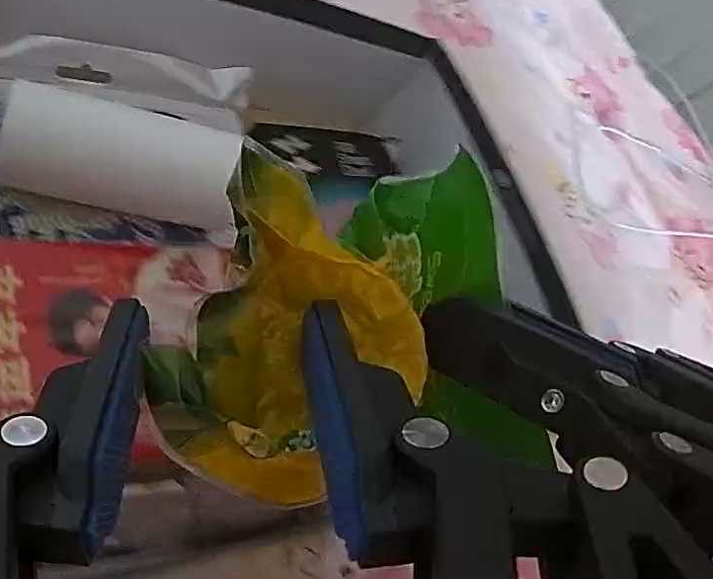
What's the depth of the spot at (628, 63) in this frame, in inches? 24.3 inches
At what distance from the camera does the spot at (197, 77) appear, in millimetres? 293 millimetres
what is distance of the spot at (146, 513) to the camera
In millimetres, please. 184 millimetres
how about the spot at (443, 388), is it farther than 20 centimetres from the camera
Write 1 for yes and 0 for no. 0
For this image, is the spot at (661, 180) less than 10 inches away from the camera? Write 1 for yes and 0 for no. 0
